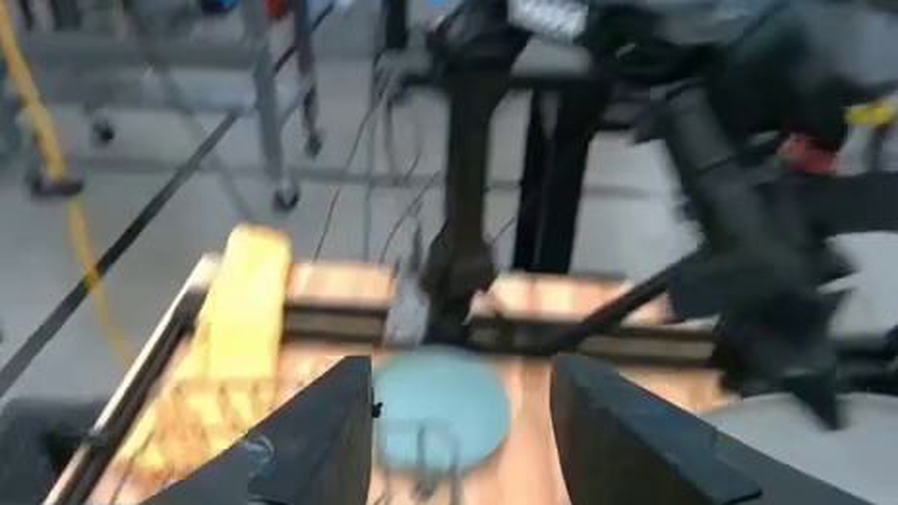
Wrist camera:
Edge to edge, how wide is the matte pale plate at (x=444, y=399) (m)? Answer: 0.152 m or so.
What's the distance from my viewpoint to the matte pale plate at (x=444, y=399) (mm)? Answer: Roughly 786 mm from the viewpoint.
